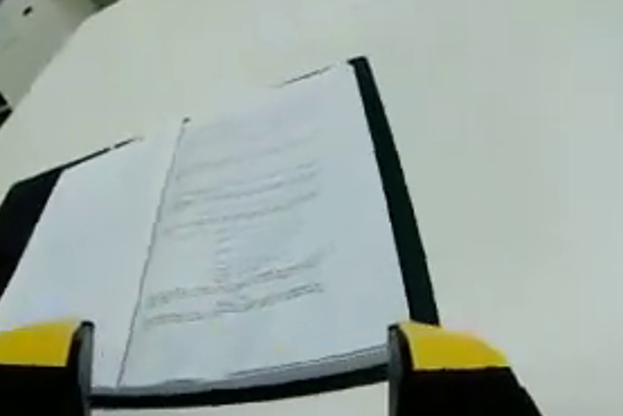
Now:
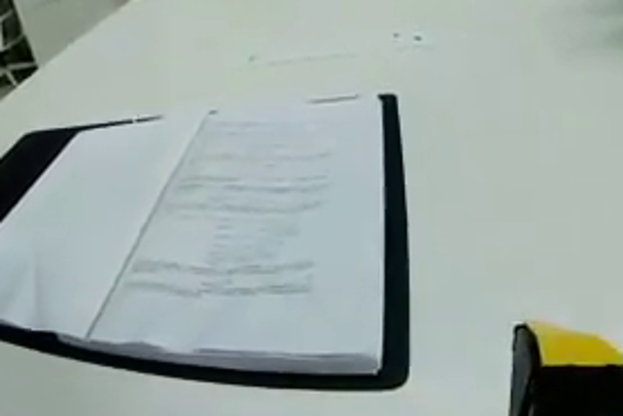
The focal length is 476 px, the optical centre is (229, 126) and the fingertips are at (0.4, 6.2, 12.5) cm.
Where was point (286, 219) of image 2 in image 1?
[285, 216]
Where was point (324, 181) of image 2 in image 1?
[315, 166]
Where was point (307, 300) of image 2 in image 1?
[325, 296]
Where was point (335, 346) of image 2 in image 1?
[365, 339]
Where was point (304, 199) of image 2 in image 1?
[298, 190]
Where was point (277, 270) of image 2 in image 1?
[289, 273]
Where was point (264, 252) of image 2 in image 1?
[271, 257]
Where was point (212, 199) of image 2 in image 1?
[206, 212]
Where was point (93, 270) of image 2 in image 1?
[110, 314]
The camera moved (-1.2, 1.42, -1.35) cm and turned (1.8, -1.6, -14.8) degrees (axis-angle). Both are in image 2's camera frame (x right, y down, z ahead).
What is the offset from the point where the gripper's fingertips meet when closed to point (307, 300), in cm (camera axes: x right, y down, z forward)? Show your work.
Match in image 1: (325, 296)
Lens distortion: small
Corrected for the turn = (325, 296) rotated by (-1.8, 1.6, 14.8) degrees = (291, 335)
Parallax in y = 335 - 300 = 35 px
Pixels from centre = 335 - 126 = 209 px
Depth = (focal length · move down - pixels from centre · move ahead) / parallax = (476 · 1.42 - 209 · (-1.35)) / 35 = (675.92 - (-282.15)) / 35 = 958.07 / 35 = 27.4 cm
Right of the camera ≈ 4.7 cm
Down from the camera ≈ 10.6 cm
Offset = (right, down, depth) - fingertips = (4.7, 10.6, 27.4) - (0.4, 6.2, 12.5) = (4.3, 4.4, 14.9) cm
Is that point where the fingertips would close? no
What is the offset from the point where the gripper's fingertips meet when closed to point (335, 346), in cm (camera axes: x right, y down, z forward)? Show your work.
Match in image 1: (365, 339)
Lens distortion: large, but it mostly cancels out here
Corrected for the turn = (365, 339) rotated by (-1.8, 1.6, 14.8) degrees = (319, 389)
Parallax in y = 389 - 346 = 43 px
Pixels from centre = 389 - 126 = 263 px
Depth = (focal length · move down - pixels from centre · move ahead) / parallax = (476 · 1.42 - 263 · (-1.35)) / 43 = (675.92 - (-355.05)) / 43 = 1030.97 / 43 = 24.0 cm
Right of the camera ≈ 5.9 cm
Down from the camera ≈ 12.2 cm
Offset = (right, down, depth) - fingertips = (5.9, 12.2, 24.0) - (0.4, 6.2, 12.5) = (5.5, 6.0, 11.5) cm
Is that point where the fingertips would close? no
